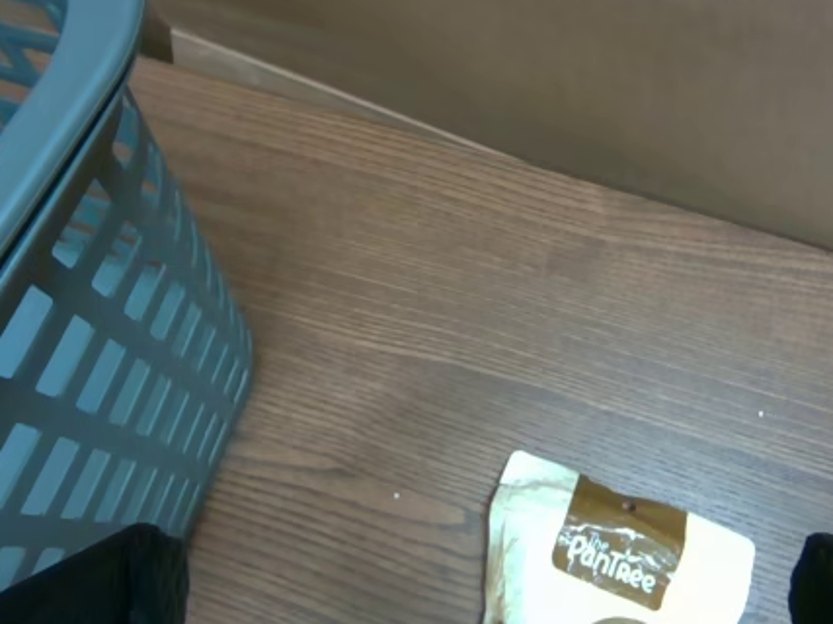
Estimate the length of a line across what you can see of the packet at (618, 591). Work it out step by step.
Physical size ≈ 14.8 cm
Opposite edges: (488, 569), (742, 612)
Size in pixels = √((742 − 488)² + (612 − 569)²) = 258 px
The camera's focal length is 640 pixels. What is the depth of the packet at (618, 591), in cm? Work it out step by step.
Depth = focal length × physical size ÷ size in pixels = 640 × 14.8 ÷ 258 = 36.7 cm
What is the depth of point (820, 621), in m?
0.089
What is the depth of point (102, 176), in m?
0.191
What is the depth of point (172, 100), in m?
0.495
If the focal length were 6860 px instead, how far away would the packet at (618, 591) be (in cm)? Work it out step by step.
Depth = focal length × physical size ÷ size in pixels = 6860 × 14.8 ÷ 258 = 393.5 cm
